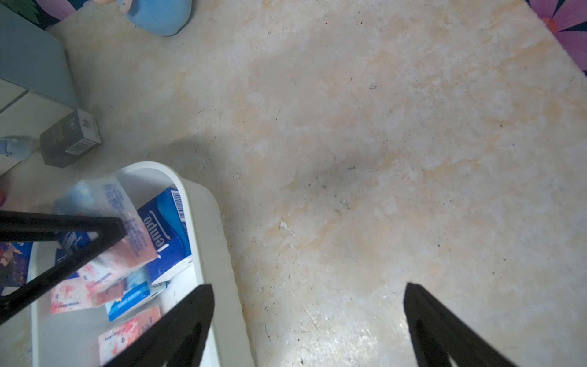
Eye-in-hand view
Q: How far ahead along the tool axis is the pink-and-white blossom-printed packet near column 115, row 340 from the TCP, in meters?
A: 0.044 m.
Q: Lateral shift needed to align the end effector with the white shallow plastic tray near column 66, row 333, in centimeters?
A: 21.0 cm to the left, approximately.
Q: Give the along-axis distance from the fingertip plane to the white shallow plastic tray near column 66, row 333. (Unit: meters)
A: 0.043 m along the approach axis.
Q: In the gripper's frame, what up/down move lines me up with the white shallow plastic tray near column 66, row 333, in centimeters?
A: The up/down offset of the white shallow plastic tray near column 66, row 333 from the tool axis, in the tool frame, is 10.8 cm down.
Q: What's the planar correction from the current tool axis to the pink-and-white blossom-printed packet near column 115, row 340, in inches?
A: Go 6.8 in to the left and 4.8 in down.
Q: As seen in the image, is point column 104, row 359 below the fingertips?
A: Yes.
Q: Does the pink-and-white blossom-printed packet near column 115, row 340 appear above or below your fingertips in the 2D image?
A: In the 2D image, the pink-and-white blossom-printed packet near column 115, row 340 is below the fingertips.
